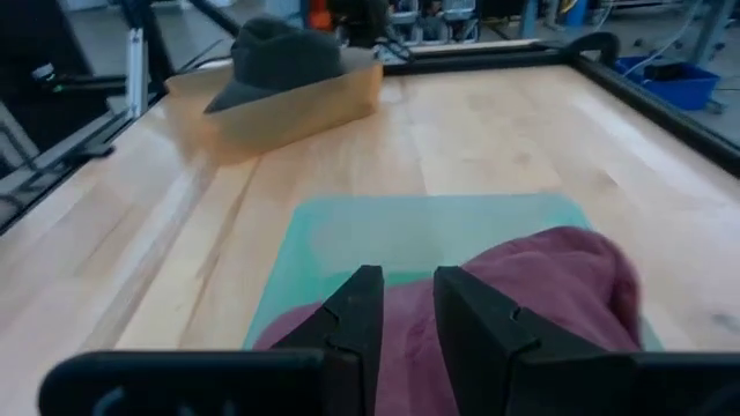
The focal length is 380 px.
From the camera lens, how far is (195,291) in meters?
0.286

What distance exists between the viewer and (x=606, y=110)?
49.6 centimetres

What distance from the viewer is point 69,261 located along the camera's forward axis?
323 millimetres

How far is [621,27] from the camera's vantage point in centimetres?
347.0

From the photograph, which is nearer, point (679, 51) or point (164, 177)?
point (164, 177)

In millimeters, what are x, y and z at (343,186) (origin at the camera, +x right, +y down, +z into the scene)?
(-29, -25, 388)

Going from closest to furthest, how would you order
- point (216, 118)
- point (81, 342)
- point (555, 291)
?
1. point (555, 291)
2. point (81, 342)
3. point (216, 118)

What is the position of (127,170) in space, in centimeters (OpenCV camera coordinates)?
(-29.4, -4.8, 44.6)

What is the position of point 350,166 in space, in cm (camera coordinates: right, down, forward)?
(-2.4, -4.9, 41.9)

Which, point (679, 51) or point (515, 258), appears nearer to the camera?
point (515, 258)

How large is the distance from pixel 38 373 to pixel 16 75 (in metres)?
0.656

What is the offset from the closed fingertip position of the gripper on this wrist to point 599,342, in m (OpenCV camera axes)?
(0.068, 0.027, 0.019)

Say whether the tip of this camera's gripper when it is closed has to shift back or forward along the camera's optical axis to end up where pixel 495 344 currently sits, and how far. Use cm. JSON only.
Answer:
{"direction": "back", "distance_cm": 4.4}

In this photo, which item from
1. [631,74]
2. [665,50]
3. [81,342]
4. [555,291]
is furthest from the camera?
[665,50]

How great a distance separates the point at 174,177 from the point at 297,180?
149mm

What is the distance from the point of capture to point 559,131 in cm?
45.7

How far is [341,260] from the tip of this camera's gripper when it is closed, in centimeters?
19.8

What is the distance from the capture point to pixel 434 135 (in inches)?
18.43

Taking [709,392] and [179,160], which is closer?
[709,392]

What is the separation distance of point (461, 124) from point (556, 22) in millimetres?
4113

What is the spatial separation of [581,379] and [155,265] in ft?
1.114

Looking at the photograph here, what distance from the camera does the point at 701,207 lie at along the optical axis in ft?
1.068

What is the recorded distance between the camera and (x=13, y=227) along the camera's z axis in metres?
0.368

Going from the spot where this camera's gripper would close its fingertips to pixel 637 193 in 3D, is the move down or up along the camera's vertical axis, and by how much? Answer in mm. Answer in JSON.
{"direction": "up", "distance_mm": 34}

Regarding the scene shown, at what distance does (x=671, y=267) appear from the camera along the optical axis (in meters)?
0.274

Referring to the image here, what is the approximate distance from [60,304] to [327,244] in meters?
0.209
